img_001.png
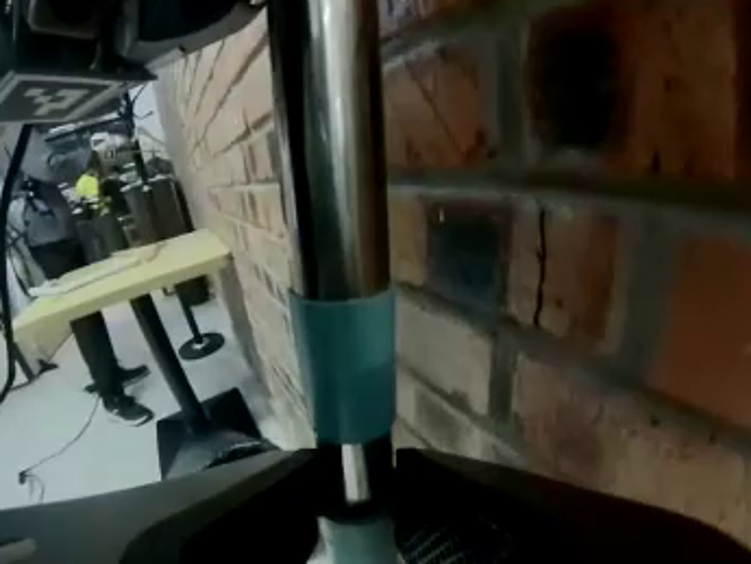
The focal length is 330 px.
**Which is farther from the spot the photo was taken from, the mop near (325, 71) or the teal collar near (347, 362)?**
The teal collar

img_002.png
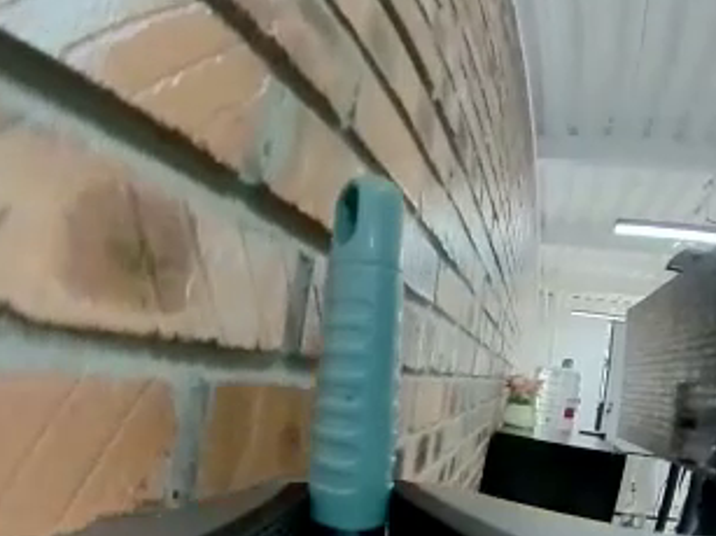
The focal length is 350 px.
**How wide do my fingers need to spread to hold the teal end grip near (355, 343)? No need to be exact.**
~0.02 m

